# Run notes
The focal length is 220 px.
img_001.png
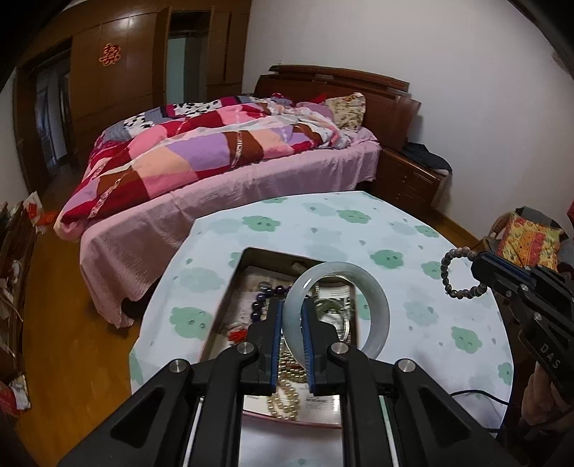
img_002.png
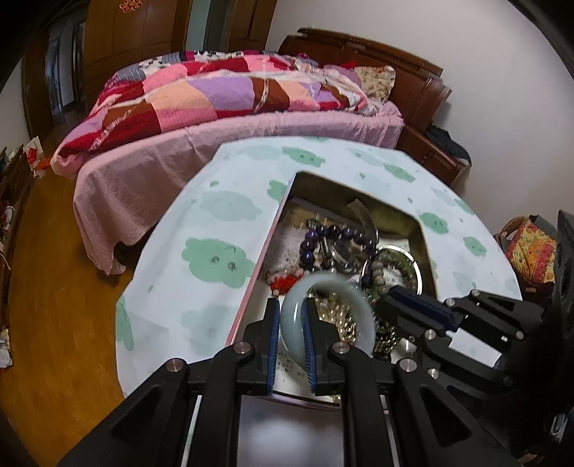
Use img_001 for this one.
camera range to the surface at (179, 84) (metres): 2.6
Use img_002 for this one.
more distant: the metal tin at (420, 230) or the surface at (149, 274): metal tin at (420, 230)
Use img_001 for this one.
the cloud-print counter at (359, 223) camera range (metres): 0.4
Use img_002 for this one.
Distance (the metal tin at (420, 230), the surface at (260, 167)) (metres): 0.2
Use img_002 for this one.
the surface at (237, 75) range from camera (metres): 0.7
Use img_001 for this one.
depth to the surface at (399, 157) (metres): 1.4
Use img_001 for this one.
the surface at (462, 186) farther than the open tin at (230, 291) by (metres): 1.1
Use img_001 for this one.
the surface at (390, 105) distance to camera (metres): 1.4
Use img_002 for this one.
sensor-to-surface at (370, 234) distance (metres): 0.2
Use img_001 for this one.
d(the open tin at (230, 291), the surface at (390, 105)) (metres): 1.8
